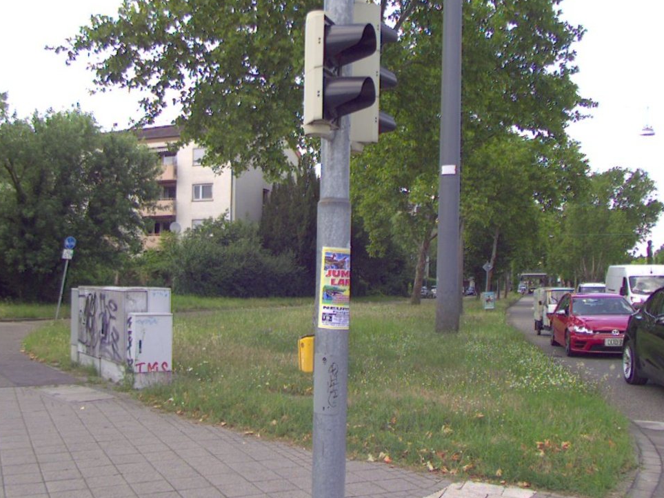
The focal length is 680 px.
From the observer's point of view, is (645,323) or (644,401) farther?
(645,323)

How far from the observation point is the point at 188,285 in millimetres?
41240

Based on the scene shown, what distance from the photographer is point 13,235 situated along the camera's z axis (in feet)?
88.9

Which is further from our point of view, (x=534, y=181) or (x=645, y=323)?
(x=534, y=181)

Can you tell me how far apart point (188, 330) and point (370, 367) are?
7.96 metres

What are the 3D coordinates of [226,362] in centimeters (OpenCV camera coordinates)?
(-179, 184, 1135)

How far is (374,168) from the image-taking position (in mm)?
24936

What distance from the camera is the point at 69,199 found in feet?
94.2

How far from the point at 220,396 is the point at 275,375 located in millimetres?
1660

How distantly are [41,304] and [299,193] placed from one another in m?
28.2

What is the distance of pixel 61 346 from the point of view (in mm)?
13805

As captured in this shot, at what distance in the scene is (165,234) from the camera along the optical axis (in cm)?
5282

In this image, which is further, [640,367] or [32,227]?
[32,227]

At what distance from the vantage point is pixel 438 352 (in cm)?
987

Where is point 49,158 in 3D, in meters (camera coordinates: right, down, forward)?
(-12.97, -4.03, 30.52)

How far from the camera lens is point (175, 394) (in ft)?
27.6

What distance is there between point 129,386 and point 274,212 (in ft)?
144

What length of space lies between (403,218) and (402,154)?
60.5 ft

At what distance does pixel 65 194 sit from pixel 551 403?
974 inches

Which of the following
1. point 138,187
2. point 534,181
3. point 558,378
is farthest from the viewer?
point 534,181

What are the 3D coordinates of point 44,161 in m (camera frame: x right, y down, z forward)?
(-11.17, -3.29, 25.79)

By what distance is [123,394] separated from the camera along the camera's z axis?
897 cm

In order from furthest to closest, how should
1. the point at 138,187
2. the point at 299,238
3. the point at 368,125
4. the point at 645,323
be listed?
the point at 299,238
the point at 138,187
the point at 645,323
the point at 368,125
